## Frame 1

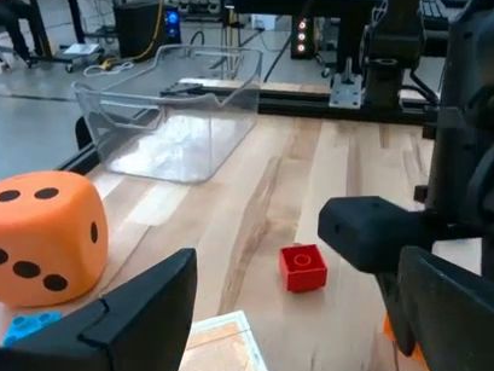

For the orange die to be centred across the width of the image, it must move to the right.
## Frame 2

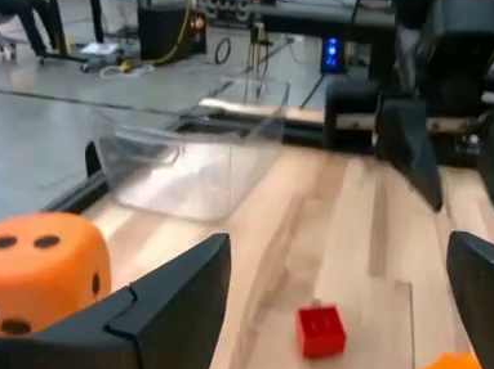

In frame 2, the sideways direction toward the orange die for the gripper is left.
